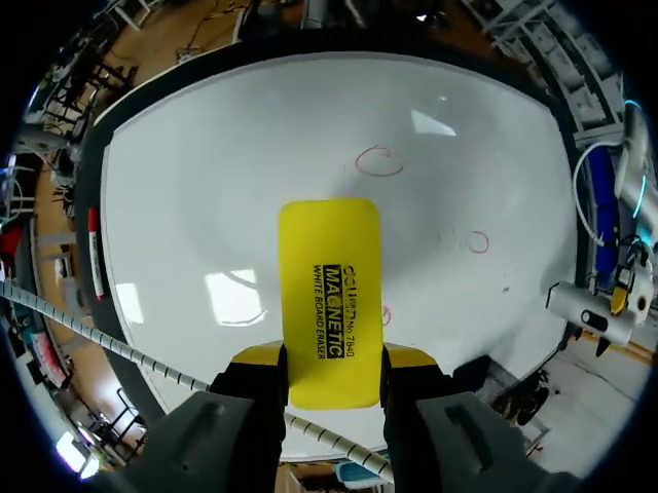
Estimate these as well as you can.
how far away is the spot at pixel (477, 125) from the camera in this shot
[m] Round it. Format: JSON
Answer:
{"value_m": 0.21}
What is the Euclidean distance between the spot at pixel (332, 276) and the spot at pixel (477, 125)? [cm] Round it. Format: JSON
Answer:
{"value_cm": 29}
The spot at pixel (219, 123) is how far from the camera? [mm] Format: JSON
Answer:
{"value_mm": 182}
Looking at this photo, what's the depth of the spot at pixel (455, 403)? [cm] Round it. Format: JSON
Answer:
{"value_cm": 5}
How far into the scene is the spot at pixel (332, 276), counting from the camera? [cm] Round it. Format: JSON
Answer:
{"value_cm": 9}
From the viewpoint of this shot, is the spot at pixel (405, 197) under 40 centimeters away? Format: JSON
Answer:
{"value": true}
